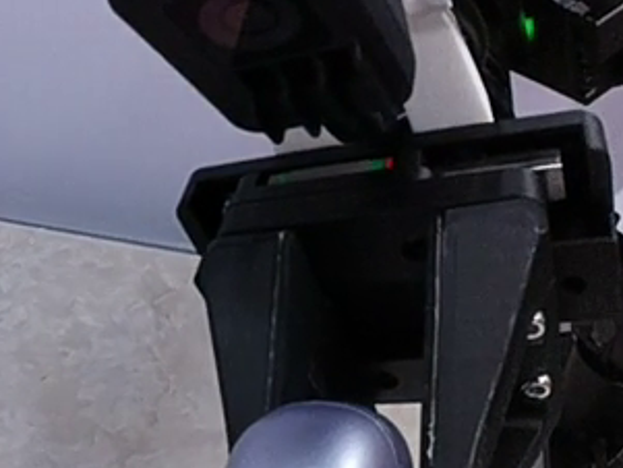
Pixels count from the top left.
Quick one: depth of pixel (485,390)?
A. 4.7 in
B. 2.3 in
A
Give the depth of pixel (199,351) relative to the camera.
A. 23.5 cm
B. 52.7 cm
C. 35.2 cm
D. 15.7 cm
B
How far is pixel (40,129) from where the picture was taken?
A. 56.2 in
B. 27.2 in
B
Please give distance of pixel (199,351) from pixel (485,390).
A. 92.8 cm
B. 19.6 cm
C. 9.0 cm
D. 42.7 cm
D
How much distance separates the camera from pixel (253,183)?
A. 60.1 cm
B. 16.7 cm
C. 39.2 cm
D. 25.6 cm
B
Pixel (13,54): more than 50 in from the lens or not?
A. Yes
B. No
B
